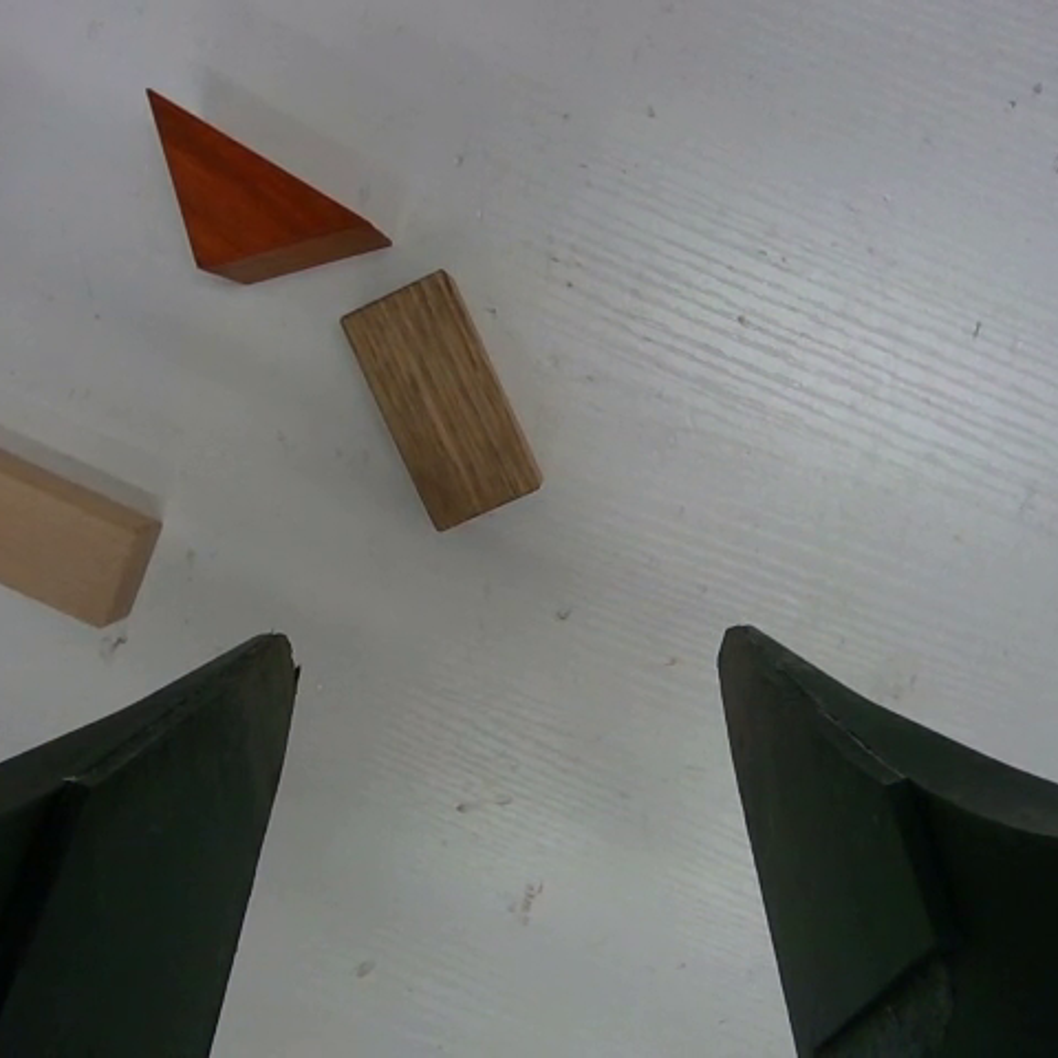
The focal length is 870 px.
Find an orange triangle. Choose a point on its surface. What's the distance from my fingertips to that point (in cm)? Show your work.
Where the fingertips would meet: at (507, 648), depth: about 14.9 cm
Orange triangle: at (256, 221), depth: about 19.9 cm
Forward = object depth - fingertip depth = 19.9 - 14.9 = 5.0 cm
Right of the fingertips: about -5.9 cm
Down from the fingertips: about -9.1 cm
Total distance = sqrt(forward^2 + right^2 + down^2) = sqrt(5.0^2 + (-5.9)^2 + (-9.1)^2) = 11.9 cm
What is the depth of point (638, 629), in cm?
23.6
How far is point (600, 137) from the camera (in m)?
0.218
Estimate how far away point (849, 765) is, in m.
0.088
